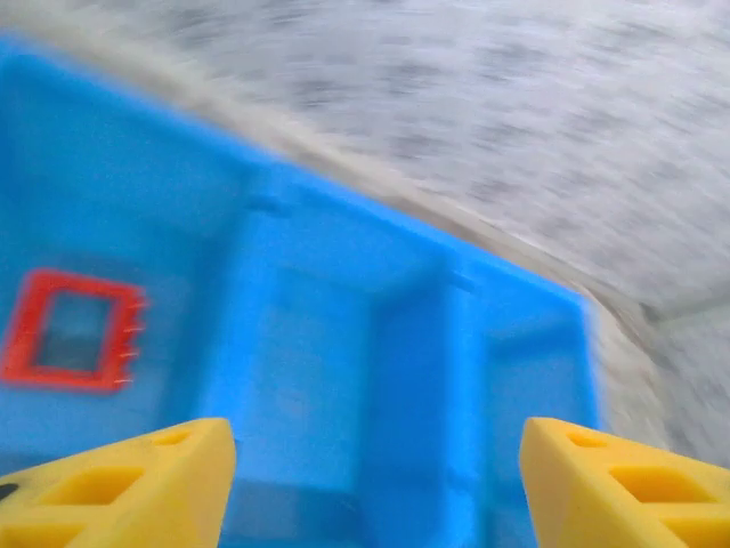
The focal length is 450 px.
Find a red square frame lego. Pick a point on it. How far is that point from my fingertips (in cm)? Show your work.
Where the fingertips would meet: at (376, 443), depth ≈ 9.3 cm
Red square frame lego: at (43, 284), depth ≈ 25.7 cm
Ahead = object depth − fingertip depth = 25.7 − 9.3 = 16.4 cm
Right of the fingertips ≈ -19.1 cm
Down from the fingertips ≈ -2.9 cm
Total distance = √(ahead² + right² + down²) = √(16.4² + (-19.1)² + (-2.9)²) = 25.3 cm
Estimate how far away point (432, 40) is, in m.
0.365
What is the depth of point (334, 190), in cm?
29.7
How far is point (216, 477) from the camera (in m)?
0.084
